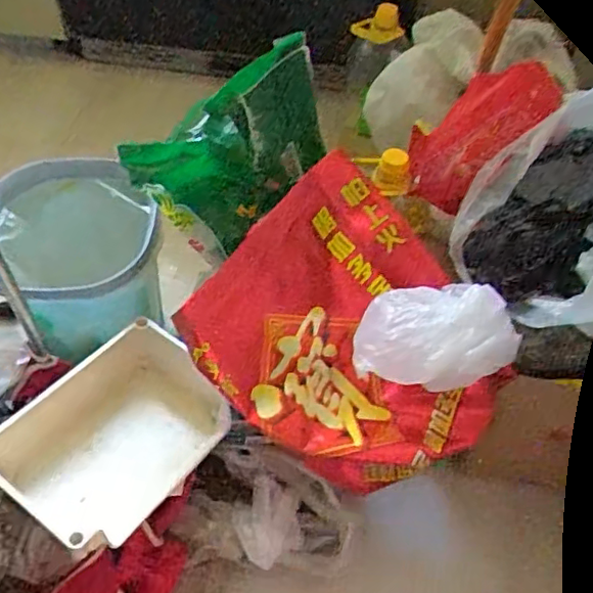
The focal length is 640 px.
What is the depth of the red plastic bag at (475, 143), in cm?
94.1
